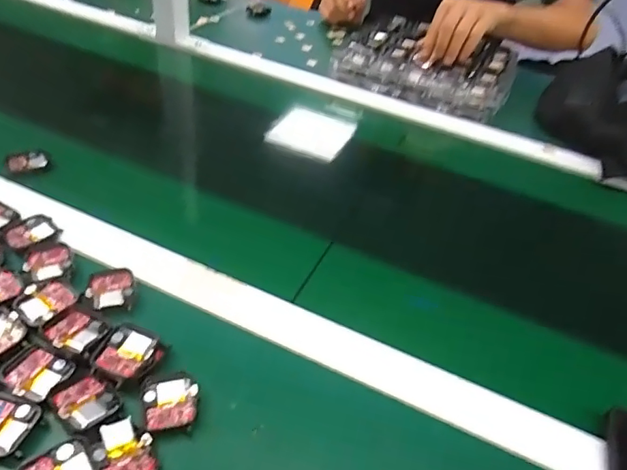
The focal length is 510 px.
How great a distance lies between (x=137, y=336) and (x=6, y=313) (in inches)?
4.22

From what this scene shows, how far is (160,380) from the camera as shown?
36.3cm

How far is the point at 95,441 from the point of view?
1.053ft

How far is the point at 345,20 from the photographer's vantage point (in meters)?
0.964

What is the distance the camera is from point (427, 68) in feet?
2.630

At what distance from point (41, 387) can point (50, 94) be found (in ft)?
3.764

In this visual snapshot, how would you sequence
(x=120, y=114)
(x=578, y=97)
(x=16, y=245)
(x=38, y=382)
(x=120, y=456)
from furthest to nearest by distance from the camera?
1. (x=120, y=114)
2. (x=578, y=97)
3. (x=16, y=245)
4. (x=38, y=382)
5. (x=120, y=456)

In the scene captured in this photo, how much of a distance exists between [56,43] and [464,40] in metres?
0.944

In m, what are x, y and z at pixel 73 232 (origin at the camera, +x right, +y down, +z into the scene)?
(-0.224, -0.002, 0.472)

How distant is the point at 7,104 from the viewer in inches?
48.88

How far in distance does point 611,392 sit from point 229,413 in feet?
3.431

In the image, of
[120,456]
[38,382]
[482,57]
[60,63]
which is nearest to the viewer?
[120,456]

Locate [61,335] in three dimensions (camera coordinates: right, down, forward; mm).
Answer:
(-186, 74, 373)

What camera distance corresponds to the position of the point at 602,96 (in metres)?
0.700

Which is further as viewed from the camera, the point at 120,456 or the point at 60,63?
the point at 60,63

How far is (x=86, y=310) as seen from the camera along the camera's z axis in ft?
1.313

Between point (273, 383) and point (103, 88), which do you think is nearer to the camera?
point (273, 383)

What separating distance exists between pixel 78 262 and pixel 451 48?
2.046ft

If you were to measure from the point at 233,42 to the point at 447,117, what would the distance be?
1.389 feet

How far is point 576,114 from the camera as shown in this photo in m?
0.703

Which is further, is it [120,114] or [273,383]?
[120,114]

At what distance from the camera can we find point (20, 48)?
1.162 meters

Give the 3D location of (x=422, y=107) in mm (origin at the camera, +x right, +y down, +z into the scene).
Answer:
(164, -192, 766)
